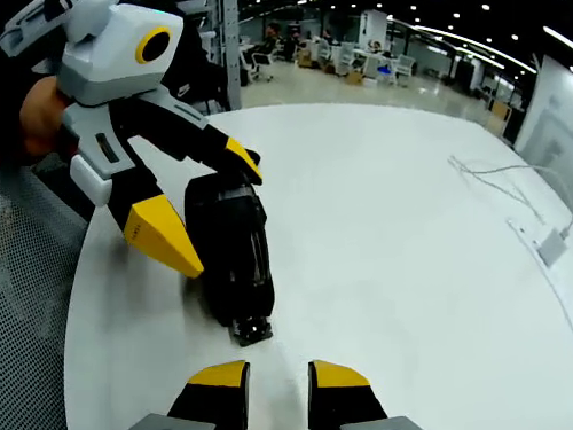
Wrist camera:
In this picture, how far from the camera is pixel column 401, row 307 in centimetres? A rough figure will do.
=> 16
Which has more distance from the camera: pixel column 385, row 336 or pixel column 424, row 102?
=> pixel column 424, row 102
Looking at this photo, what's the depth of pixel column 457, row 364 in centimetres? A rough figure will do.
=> 13
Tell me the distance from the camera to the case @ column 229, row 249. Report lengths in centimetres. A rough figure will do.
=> 13
